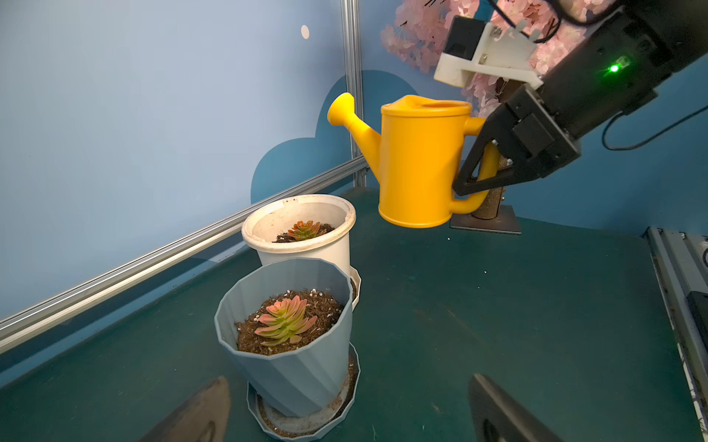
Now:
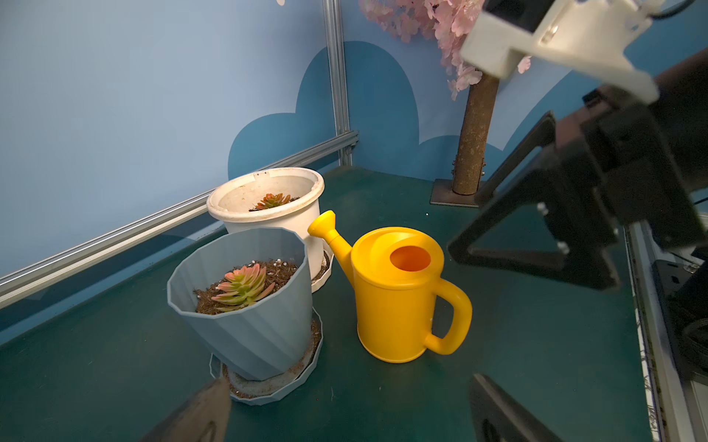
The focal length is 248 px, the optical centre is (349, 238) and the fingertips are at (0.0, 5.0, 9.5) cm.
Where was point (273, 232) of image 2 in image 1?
[311, 263]
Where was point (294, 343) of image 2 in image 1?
[336, 379]
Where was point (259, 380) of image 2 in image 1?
[298, 416]
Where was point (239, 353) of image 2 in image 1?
[285, 391]
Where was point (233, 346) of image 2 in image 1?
[282, 385]
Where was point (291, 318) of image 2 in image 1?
[337, 354]
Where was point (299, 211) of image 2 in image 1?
[334, 241]
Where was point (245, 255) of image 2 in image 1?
[281, 285]
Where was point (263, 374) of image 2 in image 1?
[304, 410]
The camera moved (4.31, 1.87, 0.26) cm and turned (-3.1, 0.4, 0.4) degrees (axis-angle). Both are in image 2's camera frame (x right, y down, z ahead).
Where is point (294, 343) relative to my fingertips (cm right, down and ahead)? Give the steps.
Same point in image 1: (336, 379)
Lens distortion: small
With the camera's turn undone = (336, 379) rotated by (3.1, -0.4, -0.4) degrees = (336, 362)
Parallax in x = 336 - 294 = 42 px
Pixels from centre = 336 - 349 = -13 px
Depth = (focal length · move right - pixels from centre · move ahead) / parallax = (248 · 4.31 - (-13) · 0.26) / 42 = (1068.88 - (-3.38)) / 42 = 1072.26 / 42 = 25.5 cm
Right of the camera ≈ -5.6 cm
Down from the camera ≈ 10.1 cm
Offset = (right, down, depth) - fingertips = (-5.6, 10.1, 25.5) - (0.0, 5.0, 9.5) = (-5.6, 5.1, 16.0) cm
Between the fingers? no
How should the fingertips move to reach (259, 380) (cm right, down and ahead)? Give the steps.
Same point in image 1: (298, 416)
Lens distortion: small
With the camera's turn undone = (298, 416) rotated by (3.1, -0.4, -0.4) degrees = (299, 397)
Parallax in x = 299 - 259 = 40 px
Pixels from centre = 299 - 349 = -50 px
Depth = (focal length · move right - pixels from centre · move ahead) / parallax = (248 · 4.31 - (-50) · 0.26) / 40 = (1068.88 - (-13)) / 40 = 1081.88 / 40 = 27.0 cm
Right of the camera ≈ -9.8 cm
Down from the camera ≈ 14.4 cm
Offset = (right, down, depth) - fingertips = (-9.8, 14.4, 27.0) - (0.0, 5.0, 9.5) = (-9.8, 9.4, 17.5) cm
Between the fingers? no
